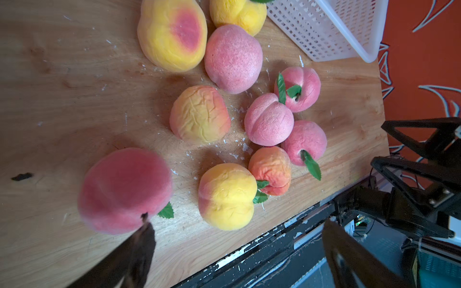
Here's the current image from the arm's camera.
If the photo were flipped upside down, which of the leaf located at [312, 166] or the yellow peach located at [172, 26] would end up nearer the bottom edge?
the yellow peach

If this shot were printed on clear film and looked at from the back, would the yellow peach appear on the left or right of the leaf?
right

A vertical partition drawn in the image halfway between the yellow peach and the leaf splits the picture in two. Which part holds the yellow peach: left or right?
left

Is it true that the leaf is closer to the camera than the yellow peach?
no

Calling sorted(objects, key=lambda o: o.y) on pixel coordinates with y pointing down, which is last, the yellow peach or the leaf?
the leaf

